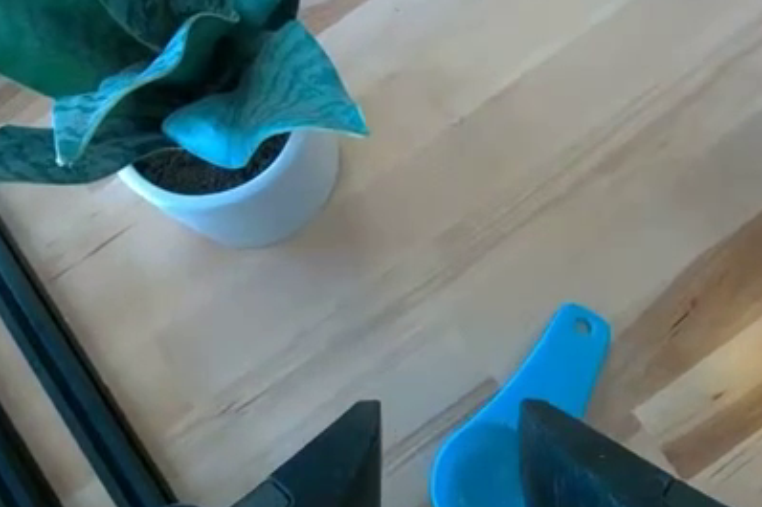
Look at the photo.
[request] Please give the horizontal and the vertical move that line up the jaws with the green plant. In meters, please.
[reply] left 0.061 m, then up 0.064 m
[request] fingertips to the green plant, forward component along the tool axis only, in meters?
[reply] 0.054 m
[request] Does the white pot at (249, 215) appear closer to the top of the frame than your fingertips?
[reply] yes
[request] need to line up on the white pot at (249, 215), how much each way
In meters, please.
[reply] left 0.081 m, then up 0.004 m
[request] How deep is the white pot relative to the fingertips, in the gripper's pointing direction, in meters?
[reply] 0.193 m
